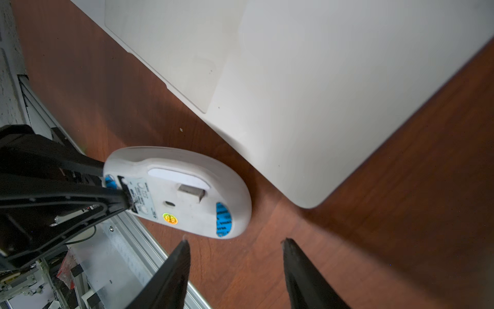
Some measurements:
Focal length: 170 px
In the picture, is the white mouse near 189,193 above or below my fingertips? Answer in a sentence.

In the picture, the white mouse near 189,193 is above the fingertips.

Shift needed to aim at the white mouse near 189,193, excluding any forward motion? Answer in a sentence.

I'd say 3.1 cm to the left and 1.9 cm up.

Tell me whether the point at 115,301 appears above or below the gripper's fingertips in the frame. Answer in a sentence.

The point at 115,301 appears below the gripper's fingertips in the frame.

